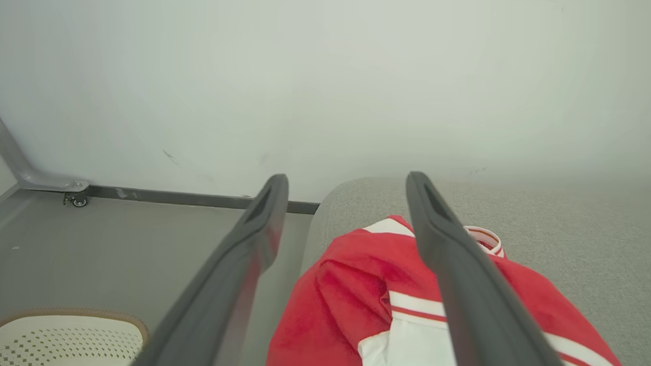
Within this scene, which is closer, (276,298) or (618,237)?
(618,237)

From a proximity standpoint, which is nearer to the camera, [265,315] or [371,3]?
[371,3]

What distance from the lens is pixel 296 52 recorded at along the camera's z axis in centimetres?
65.1

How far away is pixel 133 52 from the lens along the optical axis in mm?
687

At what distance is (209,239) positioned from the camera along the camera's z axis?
0.876m

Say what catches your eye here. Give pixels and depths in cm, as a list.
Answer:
- clothing [361, 312]: 26.1 cm

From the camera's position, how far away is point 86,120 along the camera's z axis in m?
0.815

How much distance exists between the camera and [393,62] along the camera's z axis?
64.0 cm

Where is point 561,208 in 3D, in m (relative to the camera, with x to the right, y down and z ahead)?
(0.376, 0.041, 0.465)

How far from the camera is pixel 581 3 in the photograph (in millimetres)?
523

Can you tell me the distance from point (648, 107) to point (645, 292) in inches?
19.61

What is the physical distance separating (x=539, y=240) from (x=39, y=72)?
3.678ft

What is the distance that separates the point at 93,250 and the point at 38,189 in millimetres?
311

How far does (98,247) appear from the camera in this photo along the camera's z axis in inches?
32.62

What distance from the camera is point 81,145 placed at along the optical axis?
0.870 meters

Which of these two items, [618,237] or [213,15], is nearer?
[618,237]

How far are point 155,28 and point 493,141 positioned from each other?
2.641ft

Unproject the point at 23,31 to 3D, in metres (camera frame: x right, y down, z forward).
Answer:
(-0.693, -0.350, 0.678)
